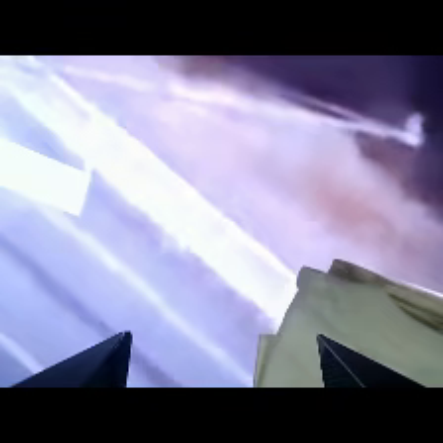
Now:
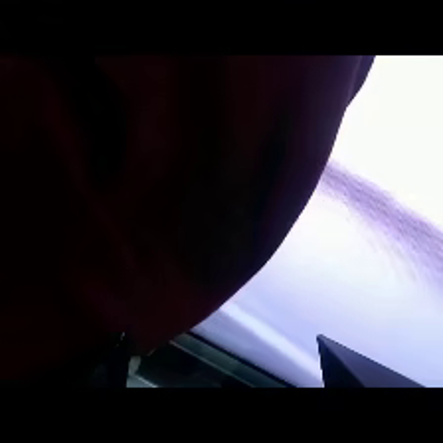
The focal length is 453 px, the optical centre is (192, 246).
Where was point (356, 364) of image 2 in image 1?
on the gripper
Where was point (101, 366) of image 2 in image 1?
on the gripper
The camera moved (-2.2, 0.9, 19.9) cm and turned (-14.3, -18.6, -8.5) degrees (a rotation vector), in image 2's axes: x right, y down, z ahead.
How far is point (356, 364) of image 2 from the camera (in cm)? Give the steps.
Same point in image 1: it moves with the camera, so can't triangulate
Depth ≈ 13.4 cm
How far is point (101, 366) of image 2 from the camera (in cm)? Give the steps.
Same point in image 1: it moves with the camera, so can't triangulate
Depth ≈ 13.4 cm
